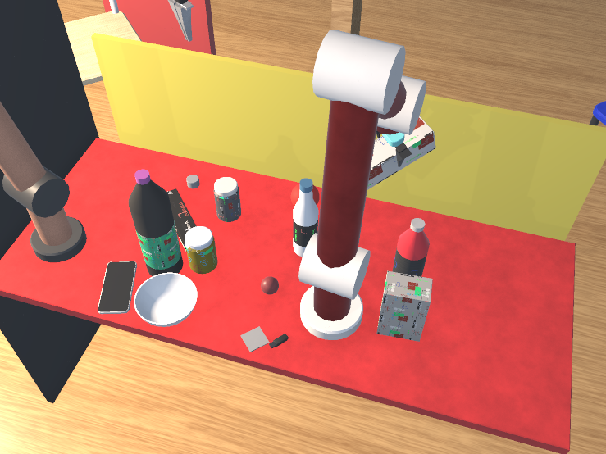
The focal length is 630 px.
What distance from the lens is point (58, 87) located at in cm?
163.5

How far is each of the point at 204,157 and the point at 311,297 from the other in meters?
0.728

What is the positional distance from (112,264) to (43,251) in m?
0.171

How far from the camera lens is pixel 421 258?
141.3 cm

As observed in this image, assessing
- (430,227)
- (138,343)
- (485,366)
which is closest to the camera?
(485,366)

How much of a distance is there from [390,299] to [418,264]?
14.4 cm

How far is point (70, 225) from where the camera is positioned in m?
1.568

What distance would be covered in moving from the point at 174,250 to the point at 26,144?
39.2 cm

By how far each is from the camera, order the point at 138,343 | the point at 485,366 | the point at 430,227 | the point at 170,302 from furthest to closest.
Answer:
1. the point at 138,343
2. the point at 430,227
3. the point at 170,302
4. the point at 485,366

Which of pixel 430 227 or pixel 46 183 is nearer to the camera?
pixel 46 183

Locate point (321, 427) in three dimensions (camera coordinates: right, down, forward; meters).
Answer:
(0.055, 0.612, 1.933)

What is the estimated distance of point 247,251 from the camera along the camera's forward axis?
159.0 cm

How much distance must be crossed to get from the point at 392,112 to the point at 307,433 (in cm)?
111.8

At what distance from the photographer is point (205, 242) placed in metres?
1.467

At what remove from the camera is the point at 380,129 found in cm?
132.8

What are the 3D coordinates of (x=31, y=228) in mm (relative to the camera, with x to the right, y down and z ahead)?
(-702, 3, 1634)

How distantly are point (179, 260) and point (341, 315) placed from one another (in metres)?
0.418

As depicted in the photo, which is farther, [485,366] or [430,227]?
[430,227]

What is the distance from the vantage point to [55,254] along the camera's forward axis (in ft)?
5.041

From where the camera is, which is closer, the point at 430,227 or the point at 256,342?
the point at 256,342

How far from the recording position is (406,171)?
5.837ft

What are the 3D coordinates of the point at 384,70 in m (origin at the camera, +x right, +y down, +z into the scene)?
(0.123, -0.236, 0.958)

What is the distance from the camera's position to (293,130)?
1792mm
